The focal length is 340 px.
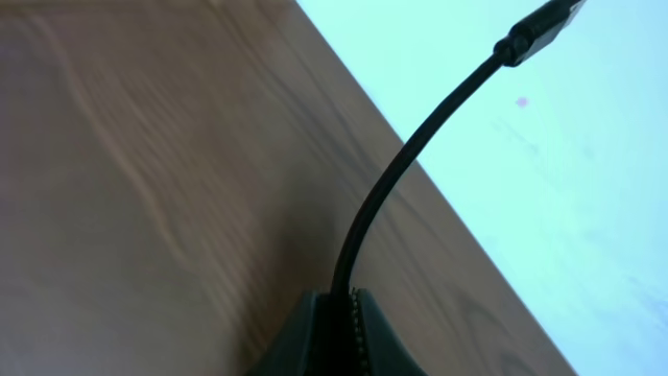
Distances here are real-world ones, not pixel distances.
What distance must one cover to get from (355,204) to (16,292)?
0.31 meters

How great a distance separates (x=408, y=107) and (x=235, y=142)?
25.4 cm

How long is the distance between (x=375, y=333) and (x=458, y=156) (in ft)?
1.43

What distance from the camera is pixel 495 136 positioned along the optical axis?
42.5cm

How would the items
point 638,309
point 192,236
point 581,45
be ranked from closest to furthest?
point 192,236 → point 581,45 → point 638,309

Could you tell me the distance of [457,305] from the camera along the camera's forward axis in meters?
0.43

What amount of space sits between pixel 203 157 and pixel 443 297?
1.079 feet

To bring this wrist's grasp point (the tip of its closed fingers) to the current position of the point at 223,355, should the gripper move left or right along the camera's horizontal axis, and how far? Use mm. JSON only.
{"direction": "left", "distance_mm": 92}

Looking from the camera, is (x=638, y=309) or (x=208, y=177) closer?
(x=208, y=177)

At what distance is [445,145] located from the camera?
18.71 inches

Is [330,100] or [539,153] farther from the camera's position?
[330,100]

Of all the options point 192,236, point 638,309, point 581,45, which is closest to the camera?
point 192,236

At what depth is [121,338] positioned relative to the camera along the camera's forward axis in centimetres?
25.0

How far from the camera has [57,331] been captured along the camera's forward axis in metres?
0.23

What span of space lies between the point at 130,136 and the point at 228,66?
6.02 inches

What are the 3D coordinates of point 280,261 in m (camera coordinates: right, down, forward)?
(-0.056, 0.073, 0.339)

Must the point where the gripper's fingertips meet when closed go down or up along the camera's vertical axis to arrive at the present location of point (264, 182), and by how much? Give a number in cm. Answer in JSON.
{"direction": "up", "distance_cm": 4.0}

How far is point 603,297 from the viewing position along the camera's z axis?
0.41 metres

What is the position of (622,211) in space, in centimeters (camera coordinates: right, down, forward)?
(31.3, 2.5, 36.7)

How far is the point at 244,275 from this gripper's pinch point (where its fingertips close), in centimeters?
24.1

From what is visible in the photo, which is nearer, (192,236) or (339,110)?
(192,236)

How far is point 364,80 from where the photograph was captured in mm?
522

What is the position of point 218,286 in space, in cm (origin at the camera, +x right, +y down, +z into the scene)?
(-10.4, 8.7, 30.0)

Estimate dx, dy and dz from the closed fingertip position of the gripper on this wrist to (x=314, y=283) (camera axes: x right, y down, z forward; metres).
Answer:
(-0.021, 0.064, 0.252)

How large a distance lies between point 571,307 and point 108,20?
658 mm

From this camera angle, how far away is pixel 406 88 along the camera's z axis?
0.48m

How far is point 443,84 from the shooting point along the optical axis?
44.2 cm
